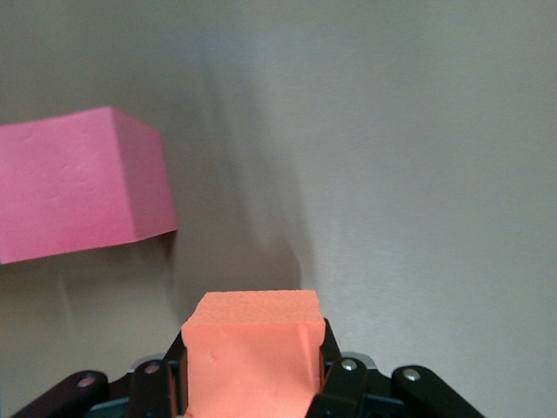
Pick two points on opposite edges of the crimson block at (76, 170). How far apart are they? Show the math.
True size ≈ 5.8 cm
Edges: (67, 115), (89, 248)
Size in pixels = sqrt((89 - 67)^2 + (248 - 115)^2) = 135 px
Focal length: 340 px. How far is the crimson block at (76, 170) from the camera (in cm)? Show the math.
Distance = focal length * true size / size in pixels = 340 * 5.8 / 135 = 14.6 cm
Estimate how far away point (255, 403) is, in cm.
12.3
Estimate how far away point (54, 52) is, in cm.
20.0
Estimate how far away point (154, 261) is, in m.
0.203
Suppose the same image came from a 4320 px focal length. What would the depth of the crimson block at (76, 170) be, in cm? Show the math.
Distance = focal length * true size / size in pixels = 4320 * 5.8 / 135 = 185.6 cm
